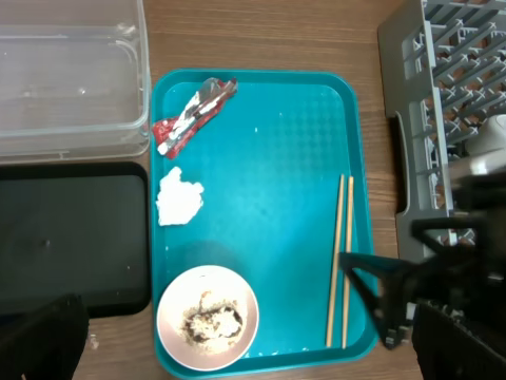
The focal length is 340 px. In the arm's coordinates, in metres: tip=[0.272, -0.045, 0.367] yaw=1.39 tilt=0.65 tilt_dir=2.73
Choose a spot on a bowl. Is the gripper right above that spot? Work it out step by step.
Bowl: at (212, 279)
Where the gripper would land: (202, 266)
Error right in the picture ≈ 0.014 m
Error up in the picture ≈ -0.017 m
Picture right, in the arm's axes = (cos(yaw), sin(yaw)) = (cos(1.39), sin(1.39)) = (0.180, 0.984)
Picture up, in the arm's axes = (-sin(yaw), cos(yaw)) = (-0.984, 0.180)
Move = error right · picture right + error up · picture up = 0.014 · (0.180, 0.984) + (-0.017) · (-0.984, 0.180) = (0.019, 0.011) m
New position = tip + move = (0.272, -0.045) + (0.019, 0.011) = (0.291, -0.034) m
Distance to move = √(0.019² + 0.011²) = 0.022 m
Lined up (within 0.02 m)? 0.022 ≥ 0.02, so no
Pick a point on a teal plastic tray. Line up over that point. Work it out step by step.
Teal plastic tray: at (270, 153)
Where the gripper would land: (202, 266)
Error right in the picture ≈ 0.093 m
Error up in the picture ≈ 0.158 m
Picture right, in the arm's axes = (cos(yaw), sin(yaw)) = (cos(1.39), sin(1.39)) = (0.180, 0.984)
Picture up, in the arm's axes = (-sin(yaw), cos(yaw)) = (-0.984, 0.180)
Move = error right · picture right + error up · picture up = 0.093 · (0.180, 0.984) + 0.158 · (-0.984, 0.180) = (-0.139, 0.120) m
New position = tip + move = (0.272, -0.045) + (-0.139, 0.120) = (0.133, 0.075) m
Distance to move = √((-0.139)² + 0.120²) = 0.184 m
Lined up before the move (within 0.02 m)? 0.184 ≥ 0.02, so no
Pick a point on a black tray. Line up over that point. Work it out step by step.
Black tray: at (32, 235)
Where the gripper would land: (202, 266)
Error right in the picture ≈ -0.213 m
Error up in the picture ≈ 0.033 m
Picture right, in the arm's axes = (cos(yaw), sin(yaw)) = (cos(1.39), sin(1.39)) = (0.180, 0.984)
Picture up, in the arm's axes = (-sin(yaw), cos(yaw)) = (-0.984, 0.180)
Move = error right · picture right + error up · picture up = -0.213 · (0.180, 0.984) + 0.033 · (-0.984, 0.180) = (-0.071, -0.204) m
New position = tip + move = (0.272, -0.045) + (-0.071, -0.204) = (0.201, -0.249) m
Distance to move = √((-0.071)² + (-0.204)²) = 0.216 m
Lined up before the move (within 0.02 m)? 0.216 ≥ 0.02, so no
